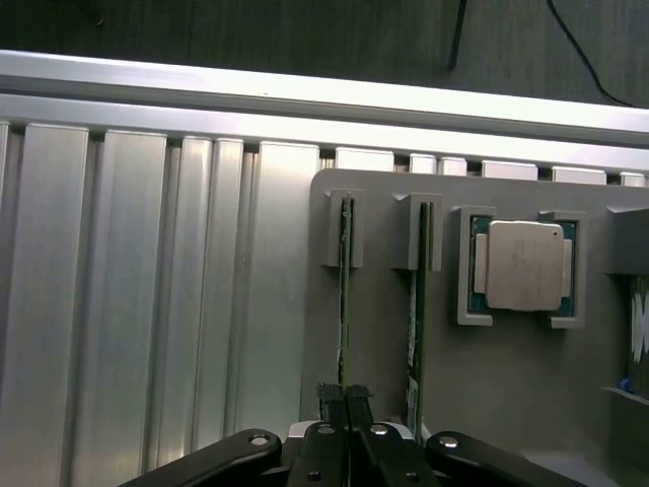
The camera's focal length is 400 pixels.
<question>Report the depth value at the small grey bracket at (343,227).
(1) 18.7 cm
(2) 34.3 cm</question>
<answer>1</answer>
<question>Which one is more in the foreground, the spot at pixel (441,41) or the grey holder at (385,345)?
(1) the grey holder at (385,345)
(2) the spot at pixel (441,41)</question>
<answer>1</answer>
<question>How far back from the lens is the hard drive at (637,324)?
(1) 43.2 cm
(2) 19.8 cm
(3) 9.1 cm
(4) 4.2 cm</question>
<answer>2</answer>
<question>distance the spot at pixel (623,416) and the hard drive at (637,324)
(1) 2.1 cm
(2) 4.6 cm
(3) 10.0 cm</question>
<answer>2</answer>
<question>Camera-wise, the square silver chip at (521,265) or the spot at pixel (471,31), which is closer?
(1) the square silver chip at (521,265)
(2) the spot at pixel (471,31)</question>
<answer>1</answer>
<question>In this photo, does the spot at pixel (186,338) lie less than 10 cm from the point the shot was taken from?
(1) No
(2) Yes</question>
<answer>1</answer>
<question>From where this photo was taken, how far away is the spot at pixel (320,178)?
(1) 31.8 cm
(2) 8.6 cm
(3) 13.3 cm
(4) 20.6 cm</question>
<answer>4</answer>
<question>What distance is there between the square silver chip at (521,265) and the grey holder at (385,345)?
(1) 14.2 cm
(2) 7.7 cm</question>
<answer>2</answer>
